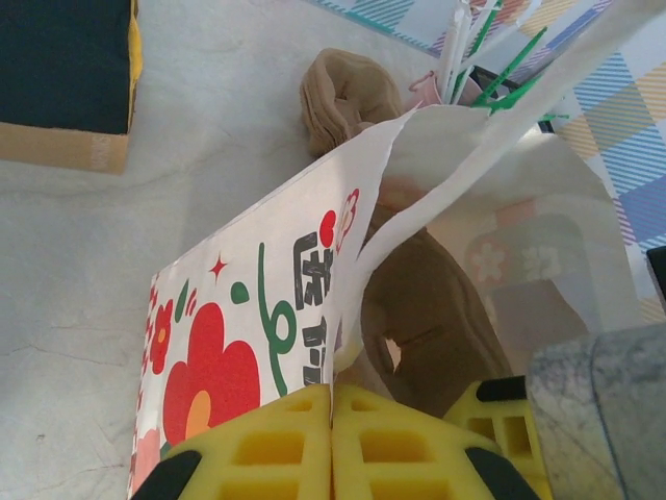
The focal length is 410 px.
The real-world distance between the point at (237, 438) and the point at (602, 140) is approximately 86.7 cm.
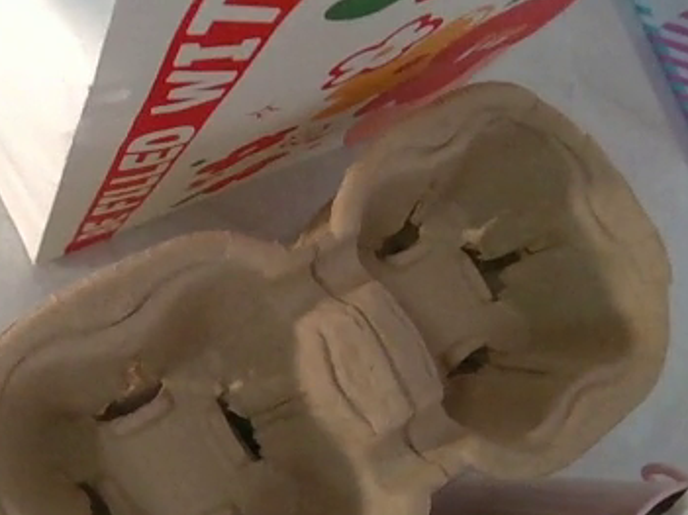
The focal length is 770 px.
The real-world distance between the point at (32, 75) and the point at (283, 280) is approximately 7.8 cm.
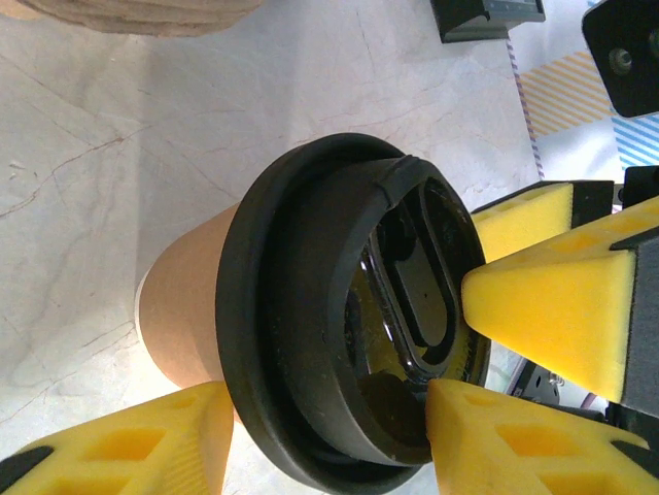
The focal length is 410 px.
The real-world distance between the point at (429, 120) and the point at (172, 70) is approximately 21.3 cm.
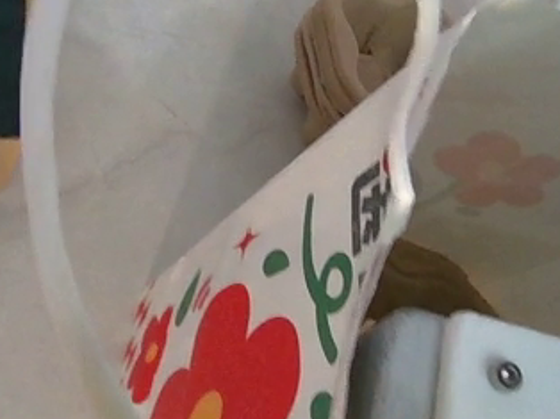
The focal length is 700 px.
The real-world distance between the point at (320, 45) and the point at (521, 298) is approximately 20.0 cm.
